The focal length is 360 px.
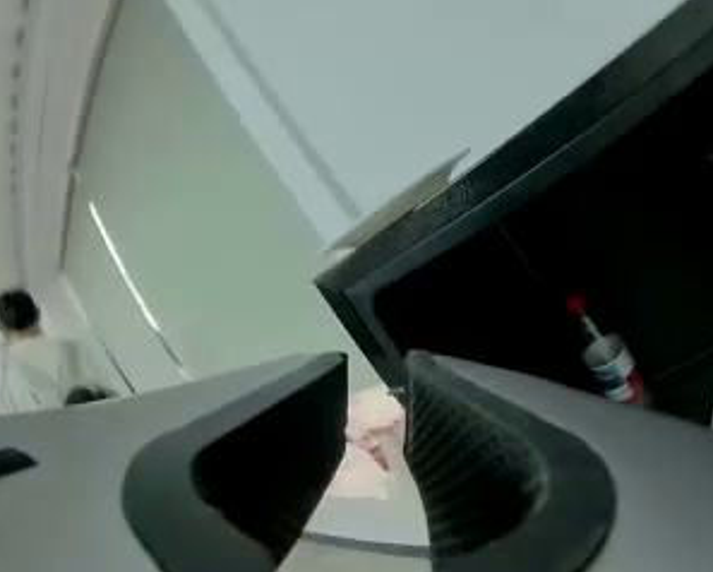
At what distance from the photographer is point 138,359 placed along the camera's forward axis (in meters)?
2.431

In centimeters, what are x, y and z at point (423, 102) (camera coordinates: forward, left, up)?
(51.7, -10.7, 28.7)

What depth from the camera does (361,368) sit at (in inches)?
44.79

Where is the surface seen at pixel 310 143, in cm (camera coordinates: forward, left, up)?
(67.8, 9.4, 27.9)

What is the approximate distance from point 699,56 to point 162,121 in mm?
1469

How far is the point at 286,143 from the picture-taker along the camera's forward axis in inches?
27.78

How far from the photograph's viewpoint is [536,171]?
171 millimetres

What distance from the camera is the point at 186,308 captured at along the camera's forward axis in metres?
1.626

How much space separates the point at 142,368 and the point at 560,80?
9.359 feet

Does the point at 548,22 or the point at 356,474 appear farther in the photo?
the point at 356,474

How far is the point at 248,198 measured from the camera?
1.046 metres

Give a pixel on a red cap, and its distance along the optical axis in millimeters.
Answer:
(577, 306), 448 millimeters

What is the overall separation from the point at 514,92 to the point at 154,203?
4.822 ft

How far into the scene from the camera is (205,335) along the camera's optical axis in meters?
1.618

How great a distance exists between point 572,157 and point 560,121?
0.065 ft

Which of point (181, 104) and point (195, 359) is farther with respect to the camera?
point (195, 359)

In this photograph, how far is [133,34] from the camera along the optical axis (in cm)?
109.8

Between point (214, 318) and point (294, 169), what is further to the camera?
point (214, 318)
